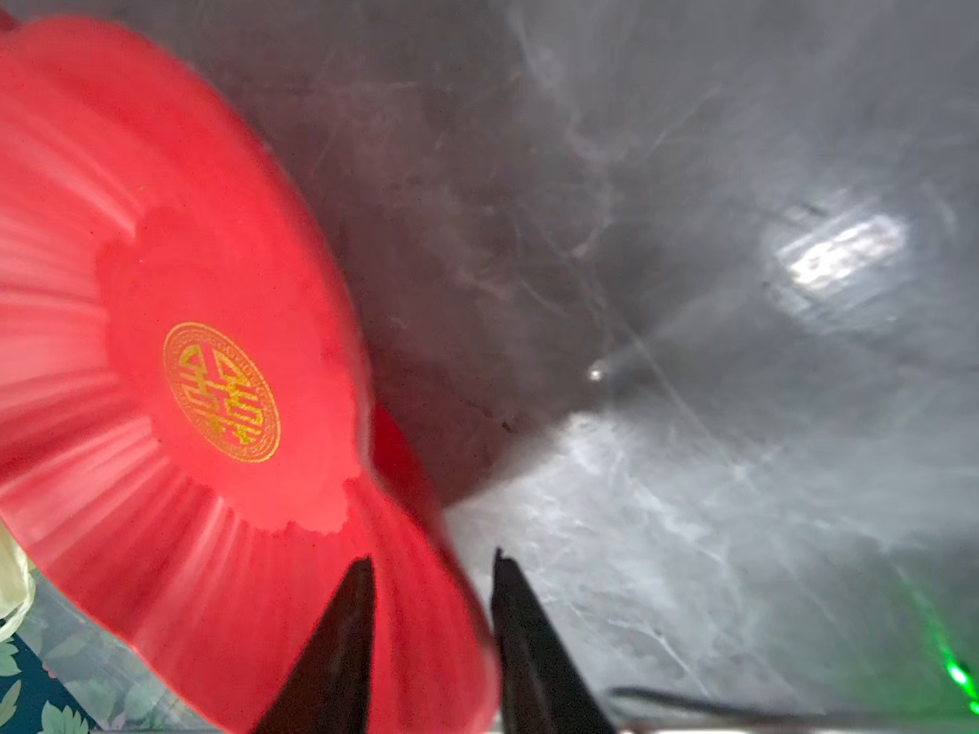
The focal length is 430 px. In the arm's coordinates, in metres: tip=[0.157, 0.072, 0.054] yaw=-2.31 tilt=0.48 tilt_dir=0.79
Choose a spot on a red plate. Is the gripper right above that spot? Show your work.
Red plate: at (70, 233)
Spot straight below the gripper: (490, 453)
Gap right in the image ≈ -0.148 m
Gap up in the image ≈ 0.051 m
Image right, in the arm's axes = (cos(yaw), sin(yaw)) = (cos(-2.31), sin(-2.31)) = (-0.674, -0.739)
Image up, in the arm's axes = (-sin(yaw), cos(yaw)) = (0.739, -0.674)
Move = gap right × image right + gap up × image up = -0.148 × (-0.674, -0.739) + 0.051 × (0.739, -0.674) = (0.137, 0.075) m
New position = tip + move = (0.157, 0.072) + (0.137, 0.075) = (0.294, 0.147) m
Distance to move = √(0.137² + 0.075²) = 0.156 m
Lined up (within 0.02 m)? 0.156 ≥ 0.02, so no
